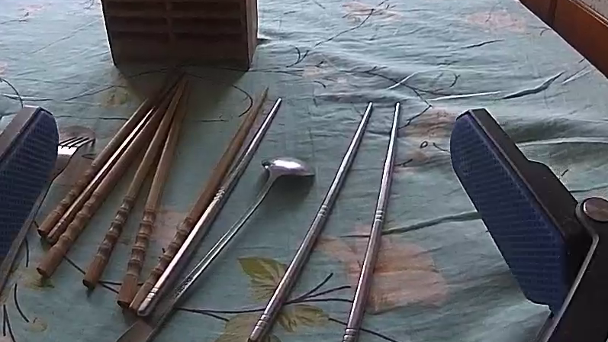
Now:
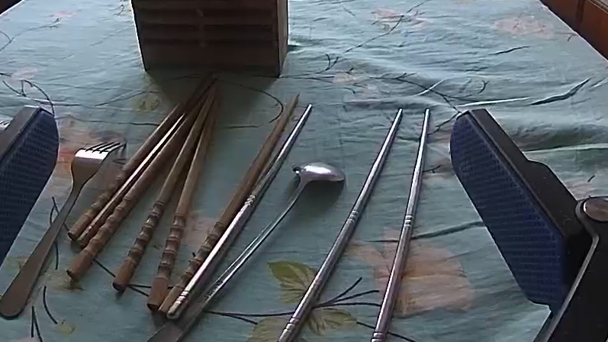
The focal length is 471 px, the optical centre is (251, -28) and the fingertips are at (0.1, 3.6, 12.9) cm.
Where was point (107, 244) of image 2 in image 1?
[77, 241]
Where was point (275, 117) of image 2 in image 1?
[244, 111]
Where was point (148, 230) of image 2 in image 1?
[117, 226]
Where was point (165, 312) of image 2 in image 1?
[135, 309]
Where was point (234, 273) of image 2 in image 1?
[204, 269]
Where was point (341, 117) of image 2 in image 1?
[311, 111]
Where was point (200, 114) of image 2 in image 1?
[169, 109]
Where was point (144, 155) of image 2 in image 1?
[113, 150]
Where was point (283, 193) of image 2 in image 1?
[252, 188]
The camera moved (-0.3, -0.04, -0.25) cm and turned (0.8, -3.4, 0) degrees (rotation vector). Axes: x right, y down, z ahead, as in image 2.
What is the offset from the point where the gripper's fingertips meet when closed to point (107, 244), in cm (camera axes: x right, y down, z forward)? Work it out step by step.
Match in image 1: (77, 241)
Lens distortion: too large to triangulate
Estimated depth ~ 21.7 cm
Right of the camera ~ -7.8 cm
Down from the camera ~ 14.9 cm
Offset = (right, down, depth) - fingertips = (-7.8, 14.9, 21.7) - (0.1, 3.6, 12.9) = (-7.9, 11.3, 8.8) cm
Between the fingers? no
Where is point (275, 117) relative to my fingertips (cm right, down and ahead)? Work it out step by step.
Match in image 1: (244, 111)
Lens distortion: small
Corrected for the turn = (244, 111) rotated by (-0.8, 3.4, 0) degrees = (272, 118)
Disparity in x = 272 - 275 = -3 px, too small to triangulate
Estimated depth ~ 34.0 cm
Right of the camera ~ 1.8 cm
Down from the camera ~ 10.8 cm
Offset = (right, down, depth) - fingertips = (1.8, 10.8, 34.0) - (0.1, 3.6, 12.9) = (1.7, 7.2, 21.1) cm
Between the fingers? no
